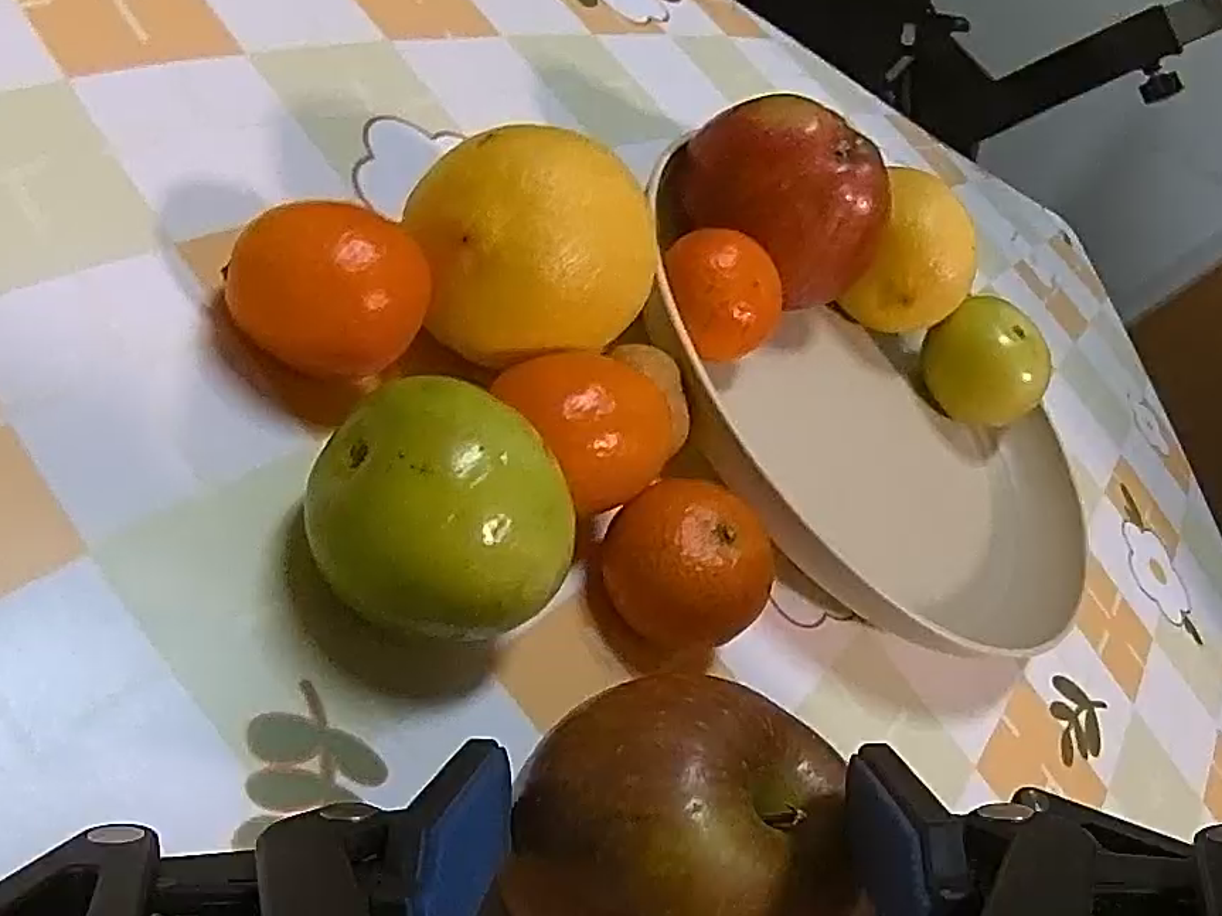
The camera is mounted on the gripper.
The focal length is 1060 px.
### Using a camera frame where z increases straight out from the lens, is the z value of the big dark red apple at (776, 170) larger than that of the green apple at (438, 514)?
yes

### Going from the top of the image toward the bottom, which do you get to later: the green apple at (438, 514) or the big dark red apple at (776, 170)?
the green apple

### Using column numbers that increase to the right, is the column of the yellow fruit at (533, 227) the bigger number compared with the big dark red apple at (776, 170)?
no

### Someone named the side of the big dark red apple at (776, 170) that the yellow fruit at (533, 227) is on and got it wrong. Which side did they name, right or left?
right

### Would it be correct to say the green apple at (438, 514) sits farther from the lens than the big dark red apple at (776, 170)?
no

